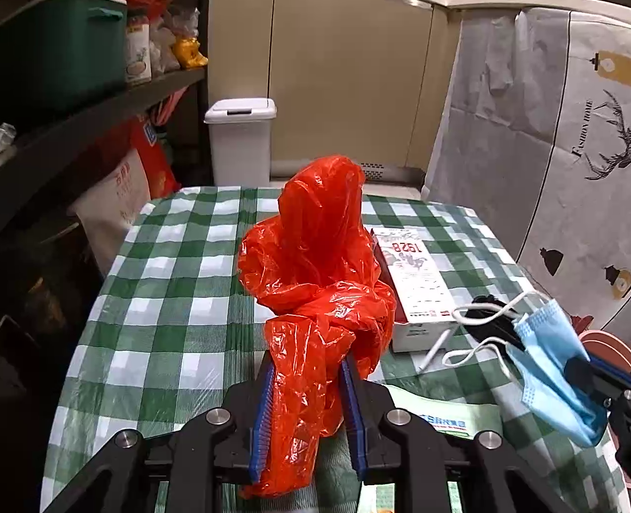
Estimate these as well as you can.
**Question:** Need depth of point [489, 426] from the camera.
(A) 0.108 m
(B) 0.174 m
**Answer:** (B)

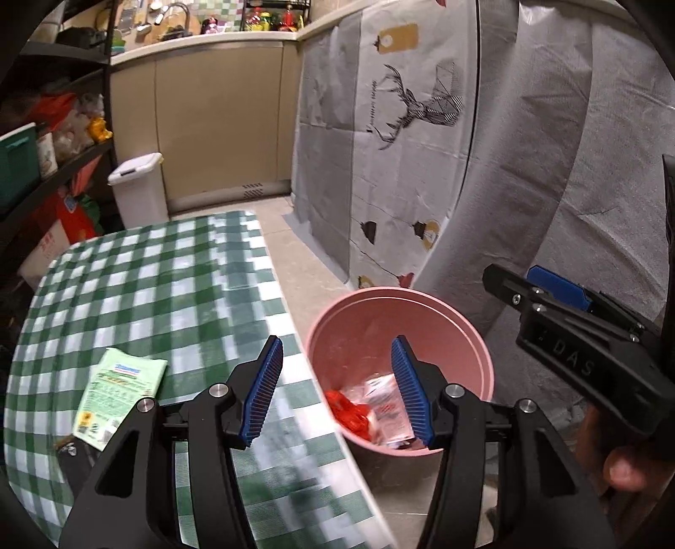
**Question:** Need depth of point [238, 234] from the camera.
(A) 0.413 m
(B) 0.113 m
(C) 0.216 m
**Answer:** (A)

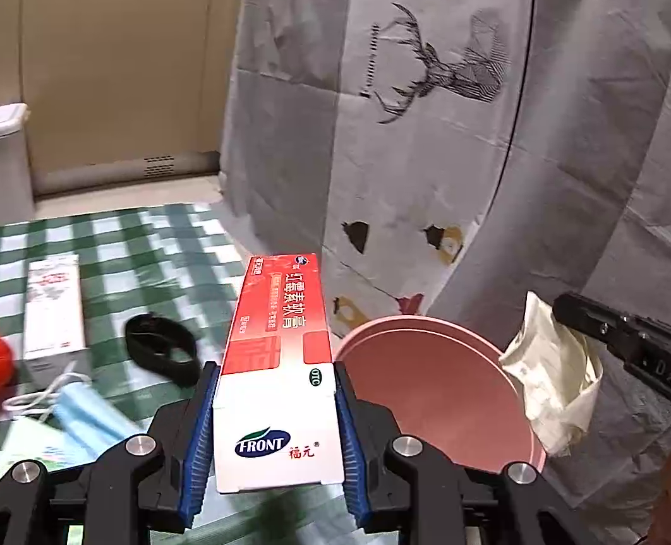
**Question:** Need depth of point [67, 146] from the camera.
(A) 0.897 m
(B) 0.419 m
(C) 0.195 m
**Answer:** (A)

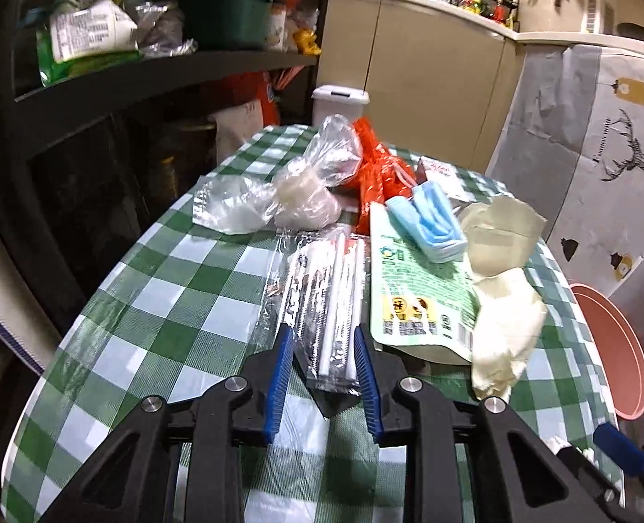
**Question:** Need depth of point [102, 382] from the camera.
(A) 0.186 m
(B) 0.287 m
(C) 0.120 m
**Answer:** (C)

